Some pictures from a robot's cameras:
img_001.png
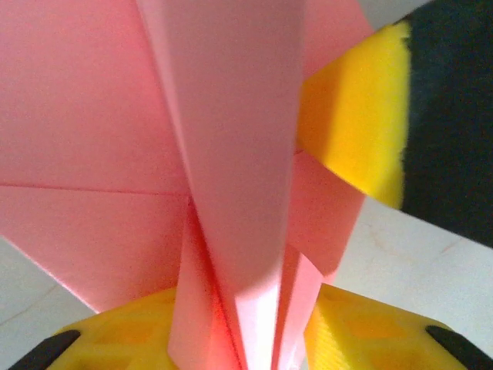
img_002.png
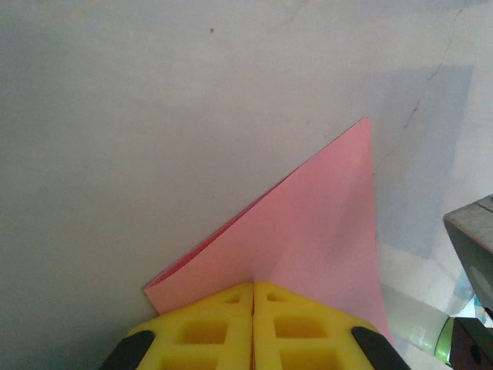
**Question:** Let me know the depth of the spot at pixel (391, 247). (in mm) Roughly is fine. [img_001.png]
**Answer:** 125 mm

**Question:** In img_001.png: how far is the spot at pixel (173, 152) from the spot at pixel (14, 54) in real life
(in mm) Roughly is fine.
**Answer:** 45 mm

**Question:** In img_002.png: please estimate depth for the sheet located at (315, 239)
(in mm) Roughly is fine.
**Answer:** 110 mm

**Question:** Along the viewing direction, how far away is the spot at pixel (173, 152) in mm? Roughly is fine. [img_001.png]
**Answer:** 89 mm

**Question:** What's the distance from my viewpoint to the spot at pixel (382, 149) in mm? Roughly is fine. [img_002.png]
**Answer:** 129 mm

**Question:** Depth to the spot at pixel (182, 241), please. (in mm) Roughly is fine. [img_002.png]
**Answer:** 72 mm

